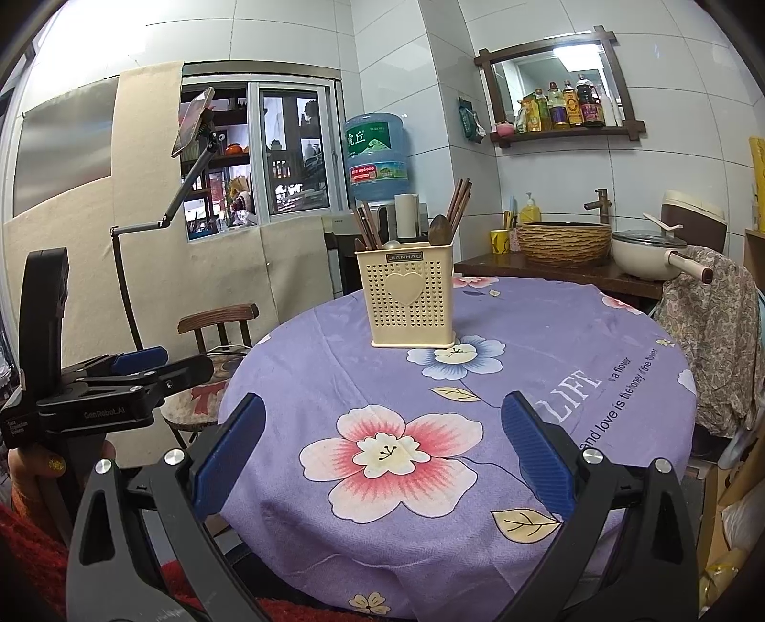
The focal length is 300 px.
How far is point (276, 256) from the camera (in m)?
1.173
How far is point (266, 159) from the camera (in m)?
1.102
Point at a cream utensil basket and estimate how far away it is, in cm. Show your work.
Pixel: (407, 279)
Endpoints: (365, 296), (452, 294)
Apparent size = sqrt((452 - 365)^2 + (296 - 294)^2) = 87 px
Real size ≈ 13.2 cm
Distance = focal length * real size / apparent size = 300 * 13.2 / 87 = 45.5 cm
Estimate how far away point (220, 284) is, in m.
1.033
